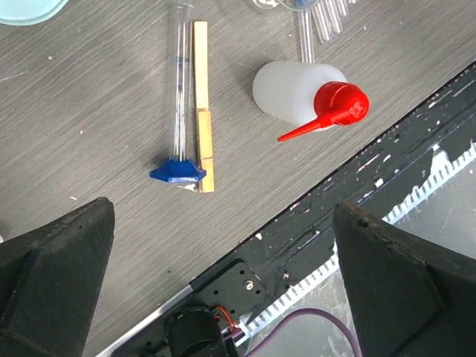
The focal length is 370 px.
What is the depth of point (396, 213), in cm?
51.3
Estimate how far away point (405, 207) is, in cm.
51.5
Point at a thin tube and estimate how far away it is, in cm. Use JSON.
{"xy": [310, 311], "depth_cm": 43.9}
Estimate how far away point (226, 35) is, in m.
0.376
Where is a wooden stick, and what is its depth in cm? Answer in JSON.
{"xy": [206, 186], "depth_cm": 39.8}
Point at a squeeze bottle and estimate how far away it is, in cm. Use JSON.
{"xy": [304, 93], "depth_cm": 30.6}
